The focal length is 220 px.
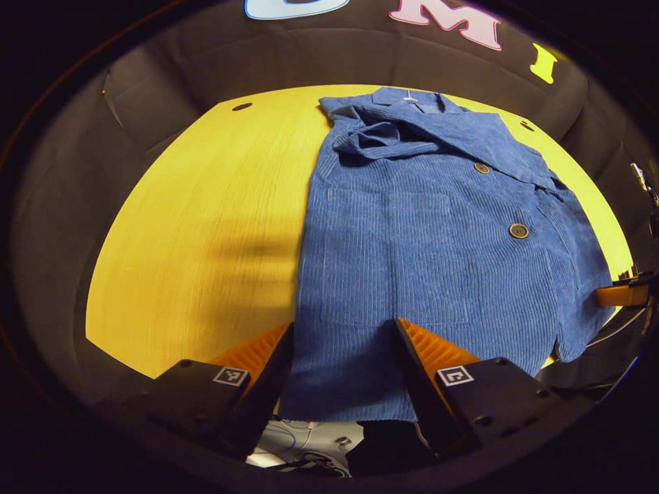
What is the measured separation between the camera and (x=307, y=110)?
355mm

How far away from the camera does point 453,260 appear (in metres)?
0.17

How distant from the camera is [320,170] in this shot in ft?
0.77

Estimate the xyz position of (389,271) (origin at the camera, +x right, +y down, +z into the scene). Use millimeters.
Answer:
(47, 22, 168)

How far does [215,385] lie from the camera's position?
0.204 ft

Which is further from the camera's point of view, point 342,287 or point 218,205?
point 218,205

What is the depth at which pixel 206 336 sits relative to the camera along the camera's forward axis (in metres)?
0.16

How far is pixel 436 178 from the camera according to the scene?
21.4 cm

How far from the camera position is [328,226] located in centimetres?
19.4

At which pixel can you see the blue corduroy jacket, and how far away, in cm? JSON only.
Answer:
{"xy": [424, 247], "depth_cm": 17.6}

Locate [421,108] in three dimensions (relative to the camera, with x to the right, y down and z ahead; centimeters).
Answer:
(17.9, -31.9, 33.1)

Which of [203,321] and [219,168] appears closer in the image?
[203,321]

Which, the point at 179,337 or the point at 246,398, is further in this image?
the point at 179,337

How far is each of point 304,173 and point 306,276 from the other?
0.15 m

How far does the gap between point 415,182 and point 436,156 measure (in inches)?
3.04

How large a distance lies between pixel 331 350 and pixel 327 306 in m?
0.04

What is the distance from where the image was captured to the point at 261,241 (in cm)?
20.3

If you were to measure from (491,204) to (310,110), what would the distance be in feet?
1.22
